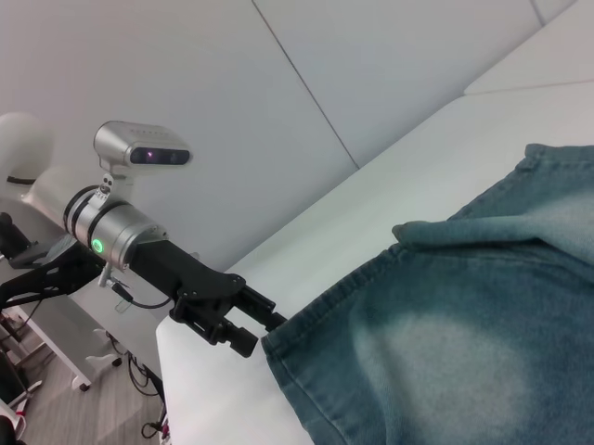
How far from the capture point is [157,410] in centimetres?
201.6

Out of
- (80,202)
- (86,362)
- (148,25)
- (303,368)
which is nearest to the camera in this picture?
(303,368)

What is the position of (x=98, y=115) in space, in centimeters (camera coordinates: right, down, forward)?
(-28.7, -15.3, 79.8)

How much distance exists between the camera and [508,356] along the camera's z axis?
1.166 feet

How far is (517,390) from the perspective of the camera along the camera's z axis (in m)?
0.33

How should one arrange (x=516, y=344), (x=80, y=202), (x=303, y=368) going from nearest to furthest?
(x=516, y=344) < (x=303, y=368) < (x=80, y=202)

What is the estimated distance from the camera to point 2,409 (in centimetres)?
272.6

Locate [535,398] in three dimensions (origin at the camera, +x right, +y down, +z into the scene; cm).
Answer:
(13.0, 9.8, 31.7)

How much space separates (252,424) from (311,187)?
1.673 ft

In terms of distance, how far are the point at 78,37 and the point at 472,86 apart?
59.5 centimetres

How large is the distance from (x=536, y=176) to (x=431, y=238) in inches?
4.68

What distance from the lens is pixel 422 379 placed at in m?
0.38

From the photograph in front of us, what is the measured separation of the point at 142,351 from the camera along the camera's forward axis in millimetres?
1414

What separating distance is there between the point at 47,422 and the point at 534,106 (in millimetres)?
2603

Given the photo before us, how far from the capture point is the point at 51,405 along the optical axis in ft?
9.02

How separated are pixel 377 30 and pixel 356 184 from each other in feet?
0.81

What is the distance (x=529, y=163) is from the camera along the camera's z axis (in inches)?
21.50

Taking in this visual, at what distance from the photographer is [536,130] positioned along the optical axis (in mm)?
628

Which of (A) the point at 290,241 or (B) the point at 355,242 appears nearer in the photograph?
(B) the point at 355,242

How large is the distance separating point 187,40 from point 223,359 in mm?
461

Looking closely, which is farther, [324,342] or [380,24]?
[380,24]

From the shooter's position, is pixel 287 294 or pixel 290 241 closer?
pixel 287 294

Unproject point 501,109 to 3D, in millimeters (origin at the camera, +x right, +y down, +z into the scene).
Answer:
(262, -150, 746)
